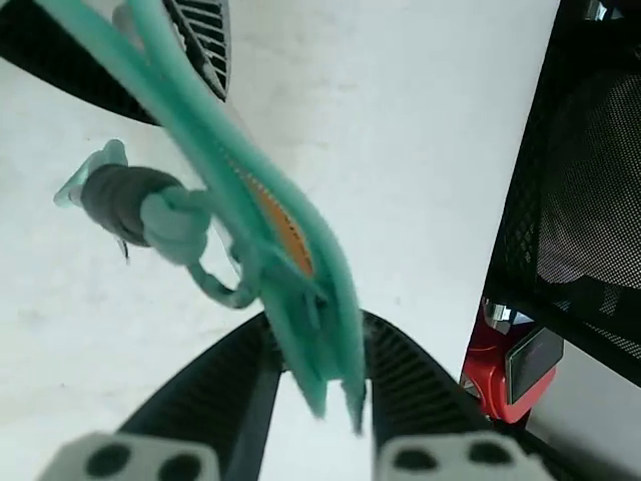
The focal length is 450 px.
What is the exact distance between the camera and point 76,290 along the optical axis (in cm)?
26.7

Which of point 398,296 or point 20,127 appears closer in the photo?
point 20,127

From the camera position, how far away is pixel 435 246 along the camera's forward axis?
0.427m

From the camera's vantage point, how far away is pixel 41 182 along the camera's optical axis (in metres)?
0.240

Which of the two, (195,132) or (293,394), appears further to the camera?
(293,394)

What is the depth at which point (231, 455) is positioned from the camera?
7.9cm

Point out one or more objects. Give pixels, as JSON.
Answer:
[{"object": "pouch", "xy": [290, 262]}, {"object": "chair", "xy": [591, 199]}]

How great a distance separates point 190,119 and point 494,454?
89 millimetres

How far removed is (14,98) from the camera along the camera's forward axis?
22.2 centimetres

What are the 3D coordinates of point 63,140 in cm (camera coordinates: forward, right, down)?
(24.0, -14.1, -5.3)

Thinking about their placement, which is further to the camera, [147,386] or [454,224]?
[454,224]

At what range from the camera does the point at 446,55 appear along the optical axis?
359 millimetres

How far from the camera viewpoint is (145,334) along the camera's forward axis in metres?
0.300

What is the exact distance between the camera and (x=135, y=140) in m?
0.259

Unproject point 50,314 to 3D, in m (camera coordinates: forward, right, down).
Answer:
(0.263, -0.162, 0.043)

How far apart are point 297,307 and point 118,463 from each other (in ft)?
0.174

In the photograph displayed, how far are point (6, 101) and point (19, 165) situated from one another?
32 mm

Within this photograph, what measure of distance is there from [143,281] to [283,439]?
0.204 metres
